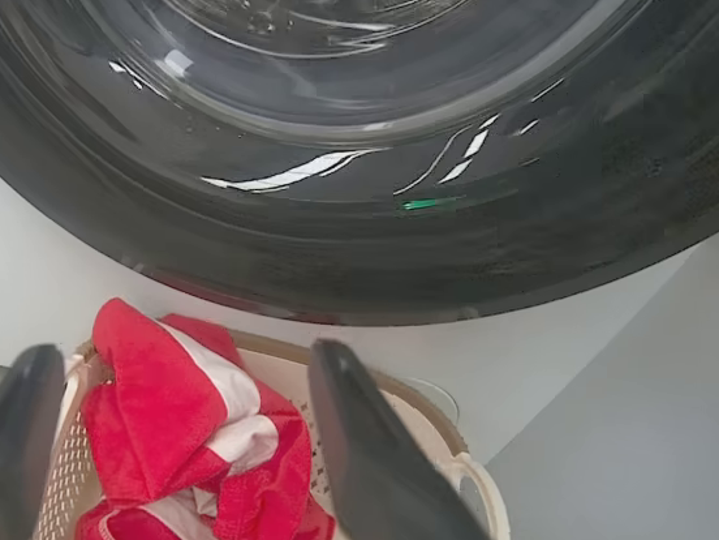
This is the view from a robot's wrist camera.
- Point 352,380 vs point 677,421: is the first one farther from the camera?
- no
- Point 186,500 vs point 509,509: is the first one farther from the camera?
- no
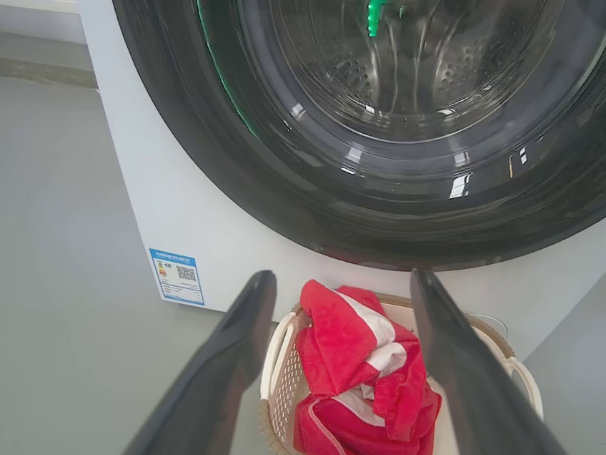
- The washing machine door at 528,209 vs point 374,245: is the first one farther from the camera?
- no
